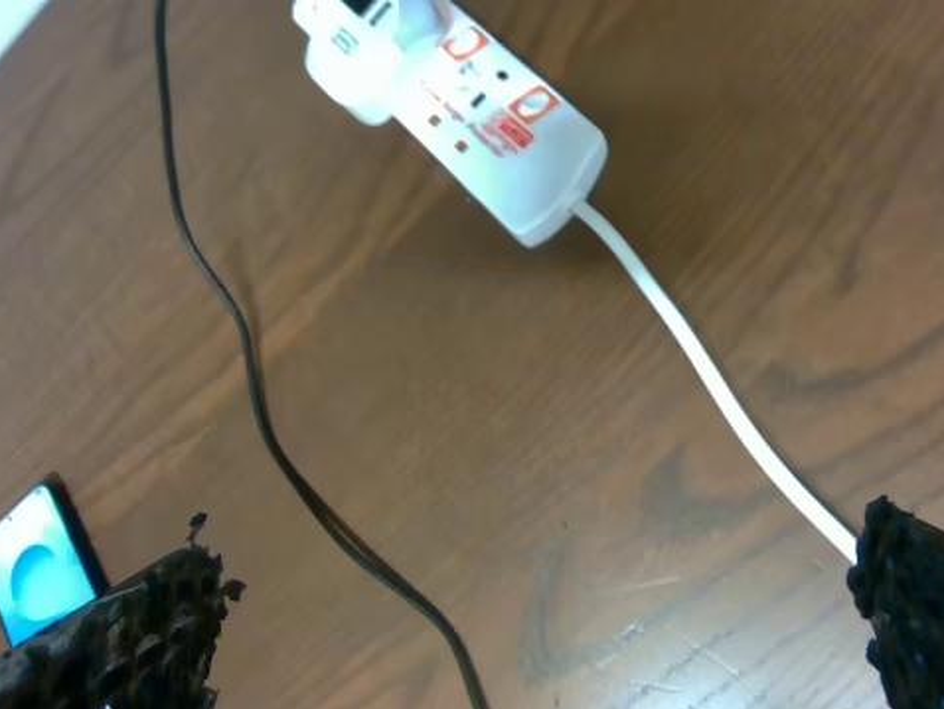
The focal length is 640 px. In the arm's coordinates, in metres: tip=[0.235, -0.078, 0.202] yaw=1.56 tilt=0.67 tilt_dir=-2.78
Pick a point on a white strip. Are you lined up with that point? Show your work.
White strip: pixel (700, 362)
Spot straight below the gripper: (643, 513)
Error right in the picture ≈ 0.029 m
Error up in the picture ≈ 0.069 m
Picture right, in the arm's axes = (cos(yaw), sin(yaw)) = (cos(1.56), sin(1.56)) = (0.011, 1.000)
Picture up, in the arm's axes = (-sin(yaw), cos(yaw)) = (-1.000, 0.011)
Move = error right * picture right + error up * picture up = 0.029 * (0.011, 1.000) + 0.069 * (-1.000, 0.011) = (-0.069, 0.030) m
Target = tip + move = (0.235, -0.078) + (-0.069, 0.030) = (0.166, -0.048) m
Length of the move = sqrt((-0.069)^2 + 0.030^2) = 0.075 m
Lined up (within 0.02 m)? 0.075 >= 0.02, so no
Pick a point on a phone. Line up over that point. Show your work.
Phone: pixel (36, 555)
Spot straight below the gripper: (643, 513)
Error right in the picture ≈ -0.360 m
Error up in the picture ≈ -0.032 m
Picture right, in the arm's axes = (cos(yaw), sin(yaw)) = (cos(1.56), sin(1.56)) = (0.011, 1.000)
Picture up, in the arm's axes = (-sin(yaw), cos(yaw)) = (-1.000, 0.011)
Move = error right * picture right + error up * picture up = -0.360 * (0.011, 1.000) + (-0.032) * (-1.000, 0.011) = (0.028, -0.360) m
Target = tip + move = (0.235, -0.078) + (0.028, -0.360) = (0.263, -0.438) m
Length of the move = sqrt(0.028^2 + (-0.360)^2) = 0.361 m
Already lined up (within 0.02 m)? 0.361 >= 0.02, so no
